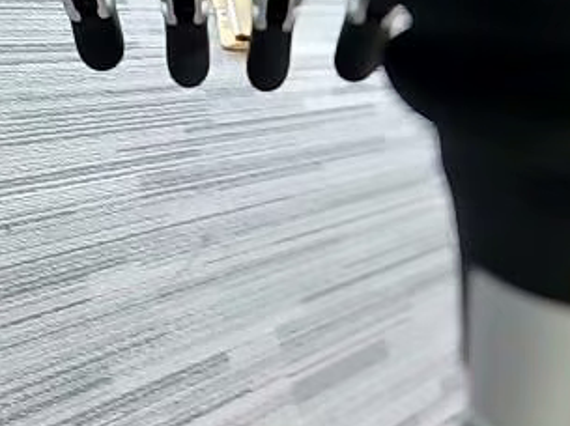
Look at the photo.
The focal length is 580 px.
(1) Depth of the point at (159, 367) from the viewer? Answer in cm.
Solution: 67.7 cm
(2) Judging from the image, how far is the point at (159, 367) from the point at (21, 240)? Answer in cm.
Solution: 20.8 cm
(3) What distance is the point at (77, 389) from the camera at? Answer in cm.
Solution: 61.9 cm
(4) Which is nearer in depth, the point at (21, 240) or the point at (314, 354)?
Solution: the point at (21, 240)
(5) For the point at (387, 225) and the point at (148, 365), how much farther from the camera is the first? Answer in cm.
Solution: 26.0 cm
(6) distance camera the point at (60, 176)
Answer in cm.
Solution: 63.7 cm
